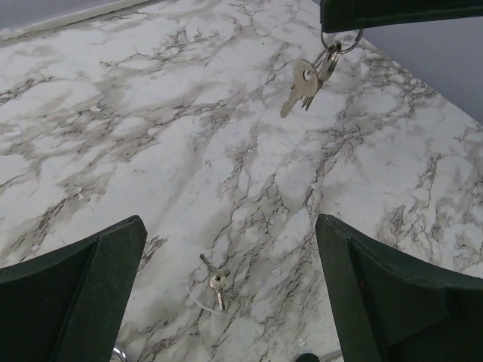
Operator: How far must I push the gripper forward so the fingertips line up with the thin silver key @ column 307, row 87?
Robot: Around 6.6 cm.
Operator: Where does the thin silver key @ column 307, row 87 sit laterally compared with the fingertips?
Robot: Right: 4.3 cm.
